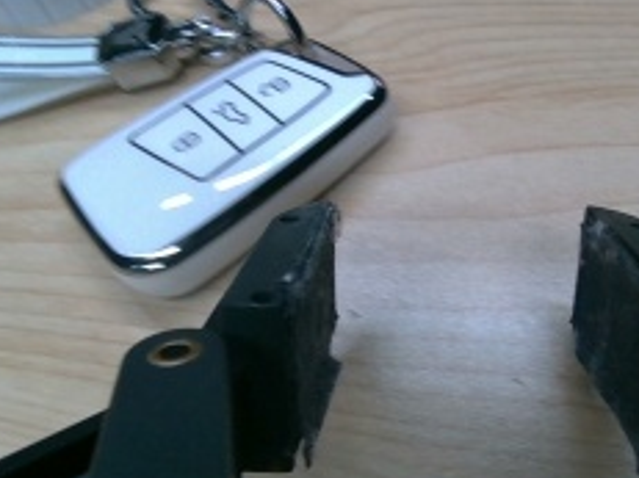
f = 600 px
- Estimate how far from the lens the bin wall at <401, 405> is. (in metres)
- No bin wall in this image.
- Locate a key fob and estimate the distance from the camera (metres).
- <225, 161>, 0.124 meters
